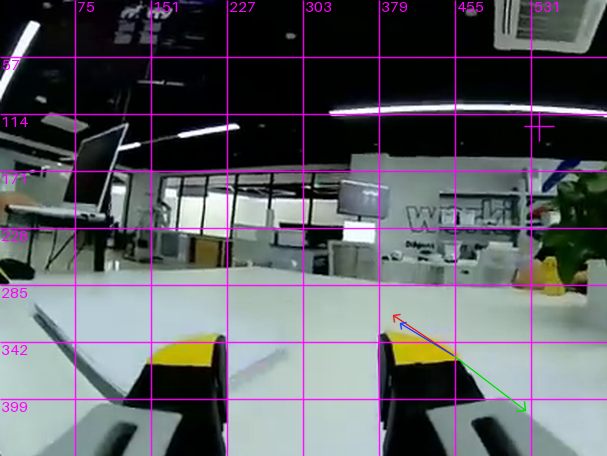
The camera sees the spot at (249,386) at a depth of 26.4cm.
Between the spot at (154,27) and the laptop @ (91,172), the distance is 45.9cm.
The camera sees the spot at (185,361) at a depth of 8.6cm.
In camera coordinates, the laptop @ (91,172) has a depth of 69.8cm.
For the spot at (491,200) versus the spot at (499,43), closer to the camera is the spot at (499,43).
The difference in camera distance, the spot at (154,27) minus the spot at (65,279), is 15.7cm.
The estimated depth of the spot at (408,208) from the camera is 520.1cm.
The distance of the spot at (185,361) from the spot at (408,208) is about 546.0cm.
